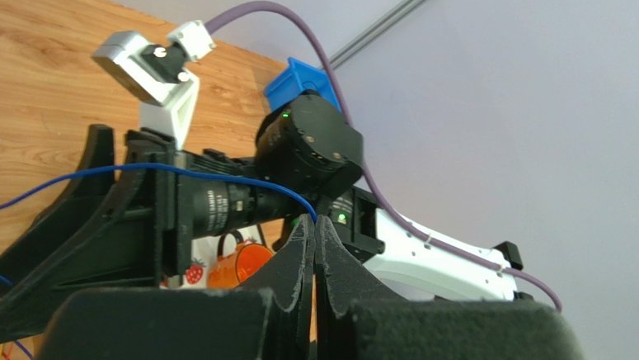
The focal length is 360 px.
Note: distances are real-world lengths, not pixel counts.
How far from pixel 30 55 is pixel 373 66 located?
797 mm

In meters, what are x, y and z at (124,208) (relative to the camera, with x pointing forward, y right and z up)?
(0.187, -0.103, -0.015)

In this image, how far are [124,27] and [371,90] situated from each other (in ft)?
2.105

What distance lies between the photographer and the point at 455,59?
88.9 cm

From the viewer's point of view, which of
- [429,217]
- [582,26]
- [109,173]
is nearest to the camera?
[109,173]

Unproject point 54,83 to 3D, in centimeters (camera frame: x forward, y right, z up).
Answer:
(51.6, -39.2, 14.2)

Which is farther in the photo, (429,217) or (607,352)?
(429,217)

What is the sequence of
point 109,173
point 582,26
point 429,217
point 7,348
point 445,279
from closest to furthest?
point 109,173 < point 445,279 < point 7,348 < point 582,26 < point 429,217

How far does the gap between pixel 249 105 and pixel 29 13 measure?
0.421 metres

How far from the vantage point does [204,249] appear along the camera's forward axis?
587 millimetres

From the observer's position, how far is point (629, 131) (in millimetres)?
684

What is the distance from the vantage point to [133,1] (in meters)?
0.673

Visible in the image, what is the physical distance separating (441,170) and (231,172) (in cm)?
75.8

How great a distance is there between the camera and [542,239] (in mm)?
772

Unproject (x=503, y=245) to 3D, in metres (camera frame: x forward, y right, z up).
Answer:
(0.412, 0.213, -0.076)

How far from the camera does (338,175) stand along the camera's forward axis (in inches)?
10.07

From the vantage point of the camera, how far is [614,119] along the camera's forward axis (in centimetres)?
69.8

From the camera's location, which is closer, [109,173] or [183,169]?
[183,169]

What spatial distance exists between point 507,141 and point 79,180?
83.8cm

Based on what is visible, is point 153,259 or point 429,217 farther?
point 429,217

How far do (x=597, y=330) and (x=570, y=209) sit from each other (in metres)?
0.245

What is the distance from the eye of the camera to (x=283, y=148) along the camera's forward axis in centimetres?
23.8

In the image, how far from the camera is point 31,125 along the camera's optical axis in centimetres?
47.2
